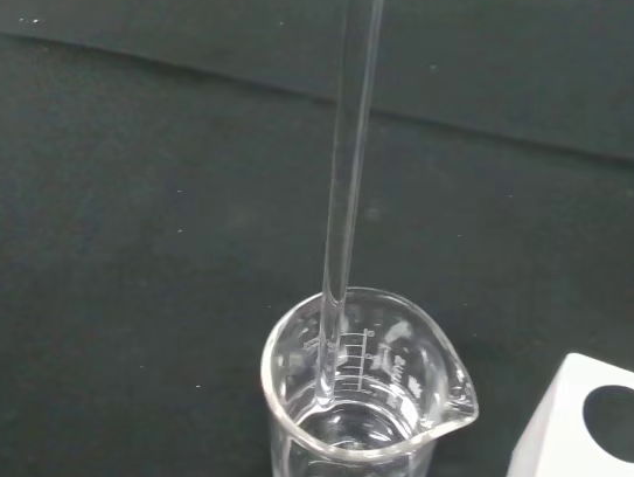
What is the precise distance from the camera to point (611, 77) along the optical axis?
20.50 inches

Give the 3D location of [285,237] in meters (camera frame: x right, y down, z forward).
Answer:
(-0.018, 0.000, 0.413)

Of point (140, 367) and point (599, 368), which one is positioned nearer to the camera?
point (599, 368)

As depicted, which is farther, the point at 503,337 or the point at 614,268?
the point at 614,268

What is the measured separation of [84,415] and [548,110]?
0.355 meters

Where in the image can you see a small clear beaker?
[361,422]

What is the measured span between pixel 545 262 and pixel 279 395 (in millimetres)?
215

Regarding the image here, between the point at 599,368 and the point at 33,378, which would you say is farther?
the point at 33,378

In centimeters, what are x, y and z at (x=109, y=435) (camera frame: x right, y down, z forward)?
(-9.5, 9.1, 33.3)

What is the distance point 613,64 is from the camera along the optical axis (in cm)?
53.0

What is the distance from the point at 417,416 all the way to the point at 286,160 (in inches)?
8.47

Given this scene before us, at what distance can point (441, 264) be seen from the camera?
403 mm

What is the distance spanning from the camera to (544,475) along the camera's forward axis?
9.31 inches

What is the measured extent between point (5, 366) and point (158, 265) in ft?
0.296

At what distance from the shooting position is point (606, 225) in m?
0.426

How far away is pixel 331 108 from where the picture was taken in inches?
19.26

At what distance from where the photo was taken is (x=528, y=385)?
0.355 metres

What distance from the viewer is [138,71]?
0.508 meters
